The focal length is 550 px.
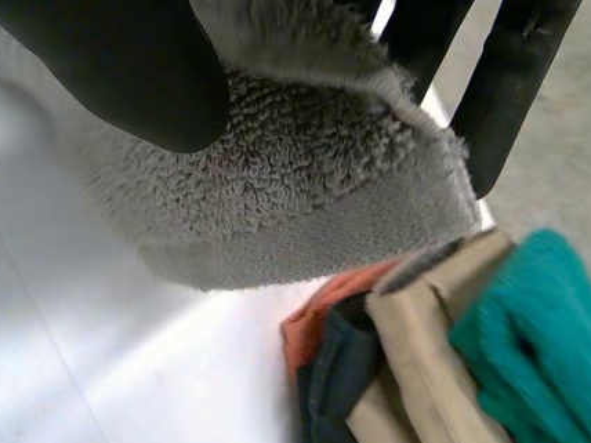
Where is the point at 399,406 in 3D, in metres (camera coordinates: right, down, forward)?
(0.053, 0.094, 0.284)

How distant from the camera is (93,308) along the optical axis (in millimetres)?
271

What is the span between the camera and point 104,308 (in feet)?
0.902

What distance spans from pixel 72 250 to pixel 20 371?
2.33 inches

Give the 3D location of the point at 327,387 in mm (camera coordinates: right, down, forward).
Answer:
(17, 86, 291)

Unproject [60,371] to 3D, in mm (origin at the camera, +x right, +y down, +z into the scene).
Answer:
(-108, 69, 254)

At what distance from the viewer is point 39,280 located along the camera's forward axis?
255mm

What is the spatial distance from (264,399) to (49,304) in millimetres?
144

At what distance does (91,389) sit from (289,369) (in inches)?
4.99

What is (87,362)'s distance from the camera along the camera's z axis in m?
0.264

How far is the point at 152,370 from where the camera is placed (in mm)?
288

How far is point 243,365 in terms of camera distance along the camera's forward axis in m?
0.331

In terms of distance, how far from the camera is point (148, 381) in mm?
285

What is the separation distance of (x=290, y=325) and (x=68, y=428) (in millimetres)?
142

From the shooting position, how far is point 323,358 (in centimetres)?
29.5

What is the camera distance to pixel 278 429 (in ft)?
1.116

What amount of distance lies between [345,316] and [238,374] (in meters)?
0.074

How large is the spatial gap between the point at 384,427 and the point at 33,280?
18.5 cm
